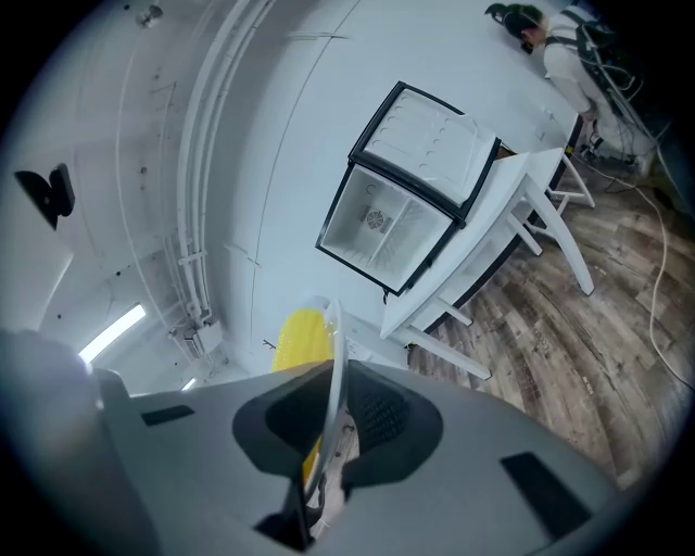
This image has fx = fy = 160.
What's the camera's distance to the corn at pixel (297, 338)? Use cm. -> 13.3
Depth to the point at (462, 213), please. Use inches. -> 18.2
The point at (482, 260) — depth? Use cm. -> 107.3
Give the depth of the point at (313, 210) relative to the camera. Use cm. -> 137.7
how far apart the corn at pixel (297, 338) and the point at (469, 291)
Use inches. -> 62.1
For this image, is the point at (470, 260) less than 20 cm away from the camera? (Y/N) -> N
